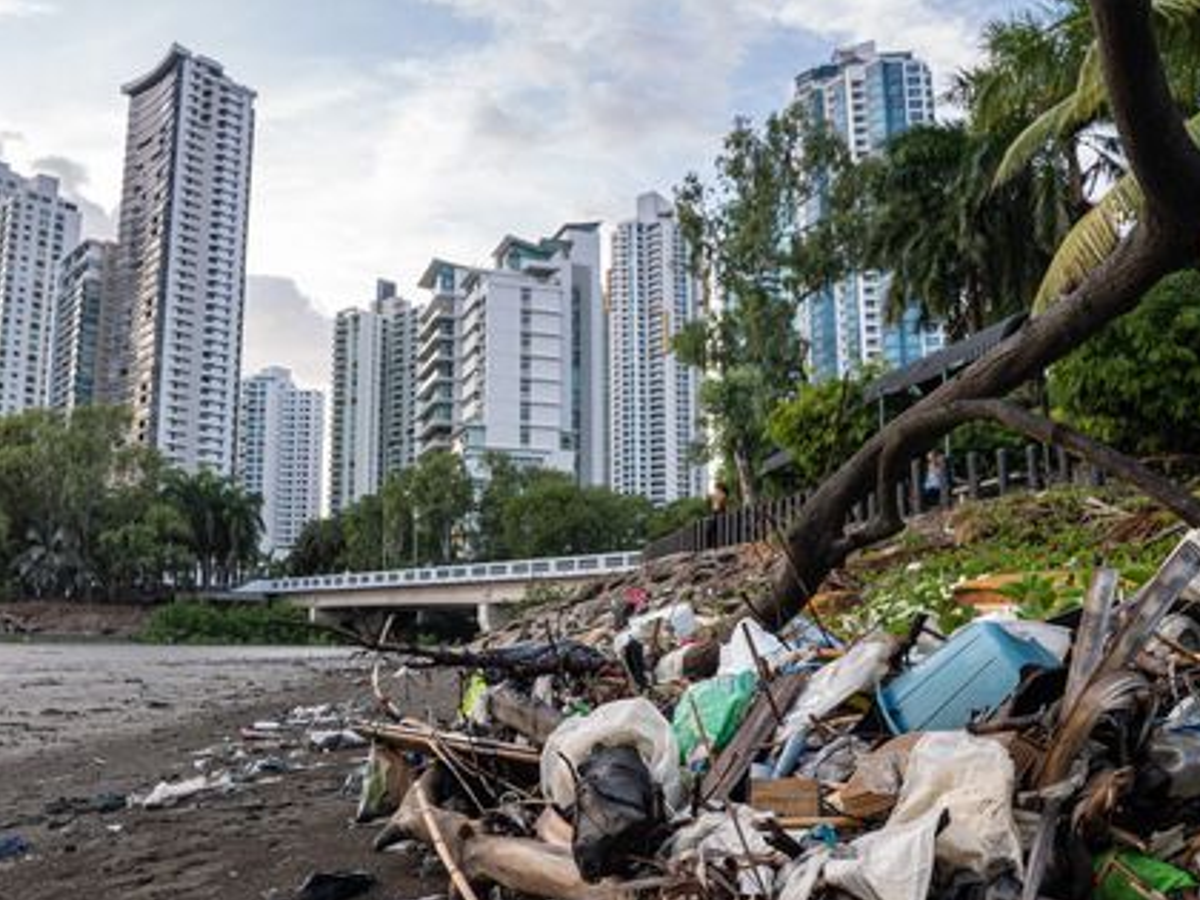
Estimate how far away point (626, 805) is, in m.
2.38
